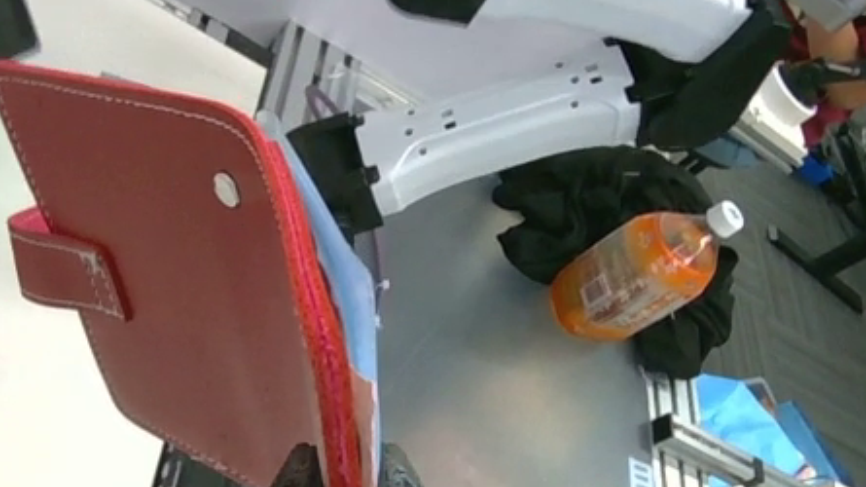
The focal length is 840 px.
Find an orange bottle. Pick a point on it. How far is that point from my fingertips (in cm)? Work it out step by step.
Where the fingertips would meet: at (348, 457), depth ≈ 14.9 cm
Orange bottle: at (641, 271), depth ≈ 81.3 cm
Forward = object depth − fingertip depth = 81.3 − 14.9 = 66.4 cm
Right of the fingertips ≈ 27.4 cm
Down from the fingertips ≈ -9.6 cm
Distance = √(forward² + right² + down²) = √(66.4² + 27.4² + (-9.6)²) = 72.5 cm
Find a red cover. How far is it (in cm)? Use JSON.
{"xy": [166, 236], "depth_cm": 16.9}
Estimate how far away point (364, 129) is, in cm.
60.1
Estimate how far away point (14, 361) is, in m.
0.556
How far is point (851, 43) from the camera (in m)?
1.465
